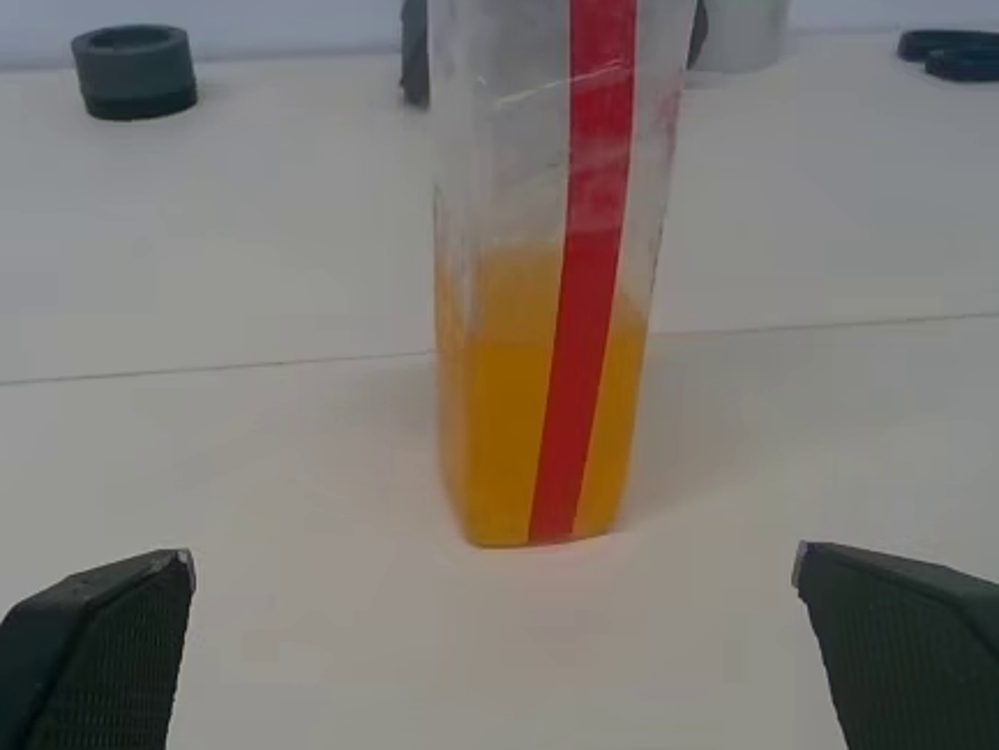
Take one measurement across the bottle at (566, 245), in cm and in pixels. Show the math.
Actual size ≈ 4.8 cm
Edges: (434, 245), (658, 245)
Size in the image = 658 − 434 = 224 px
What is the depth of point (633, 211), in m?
0.17
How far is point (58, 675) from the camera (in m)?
0.07
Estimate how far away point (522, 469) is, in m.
0.21
